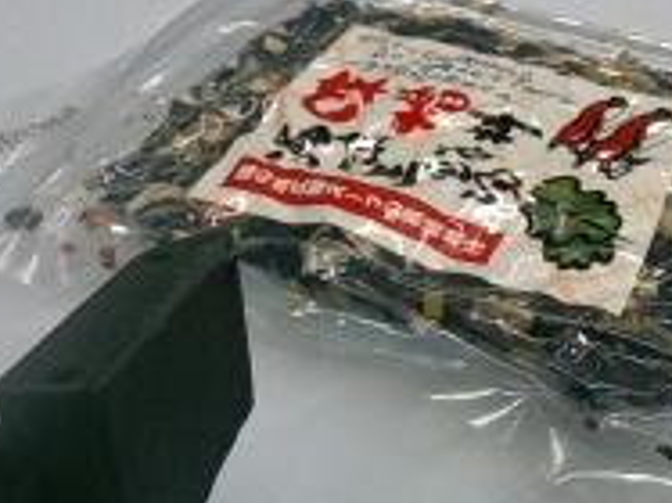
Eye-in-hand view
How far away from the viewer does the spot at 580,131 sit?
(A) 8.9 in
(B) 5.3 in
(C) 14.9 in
A
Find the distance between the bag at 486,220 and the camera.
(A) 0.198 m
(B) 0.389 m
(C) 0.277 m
A
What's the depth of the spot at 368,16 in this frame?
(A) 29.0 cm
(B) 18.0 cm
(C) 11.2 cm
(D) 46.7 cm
A
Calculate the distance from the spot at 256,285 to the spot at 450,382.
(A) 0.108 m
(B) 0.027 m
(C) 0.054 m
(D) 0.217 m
C
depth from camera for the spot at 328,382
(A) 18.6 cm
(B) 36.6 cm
A
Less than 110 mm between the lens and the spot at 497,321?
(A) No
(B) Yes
A
